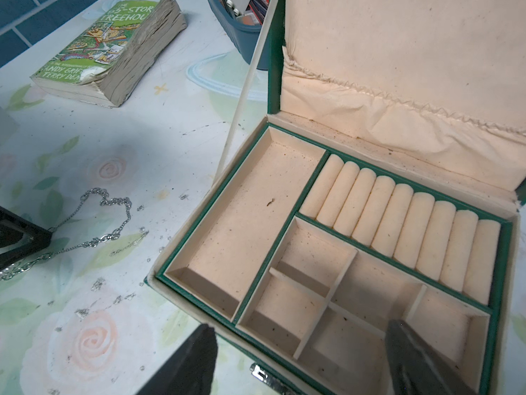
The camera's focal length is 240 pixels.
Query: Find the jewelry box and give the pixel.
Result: x=247, y=225
